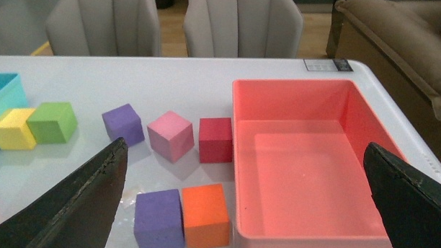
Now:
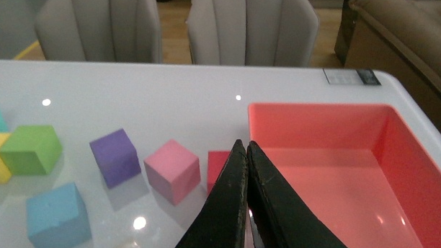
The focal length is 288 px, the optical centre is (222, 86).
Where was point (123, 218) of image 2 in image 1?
[130, 172]
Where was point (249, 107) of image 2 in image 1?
[233, 83]
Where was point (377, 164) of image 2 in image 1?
[342, 131]
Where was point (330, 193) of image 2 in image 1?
[301, 152]
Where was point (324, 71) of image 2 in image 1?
[304, 60]
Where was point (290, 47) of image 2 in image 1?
[278, 43]
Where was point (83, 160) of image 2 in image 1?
[96, 131]
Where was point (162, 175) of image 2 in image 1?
[162, 135]
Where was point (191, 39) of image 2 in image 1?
[187, 36]
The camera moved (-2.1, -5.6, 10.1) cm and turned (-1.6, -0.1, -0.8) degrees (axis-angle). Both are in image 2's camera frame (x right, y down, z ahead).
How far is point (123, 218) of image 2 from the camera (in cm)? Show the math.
In image 1: (130, 172)
Lens distortion: small
With the camera's turn undone = (130, 172) rotated by (1.6, 0.1, 0.8) degrees = (130, 162)
Shift in y = 162 − 218 = -56 px
Pixels from centre = 162 − 86 = 76 px
Depth = (focal length × move down − pixels from centre × move ahead) ÷ shift = (288 × (-5.6) − 76 × 10.1) ÷ (-56) = (-1612.8 − 767.6) ÷ (-56) = -2380.4 ÷ (-56) = 42.5 cm
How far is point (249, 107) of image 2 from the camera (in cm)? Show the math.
In image 1: (233, 83)
Lens distortion: small
With the camera's turn undone = (233, 83) rotated by (1.6, 0.1, 0.8) degrees = (234, 75)
Shift in y = 75 − 107 = -32 px
Pixels from centre = 75 − 86 = -11 px
Depth = (focal length × move down − pixels from centre × move ahead) ÷ shift = (288 × (-5.6) − (-11) × 10.1) ÷ (-32) = (-1612.8 − (-111.1)) ÷ (-32) = -1501.7 ÷ (-32) = 46.9 cm
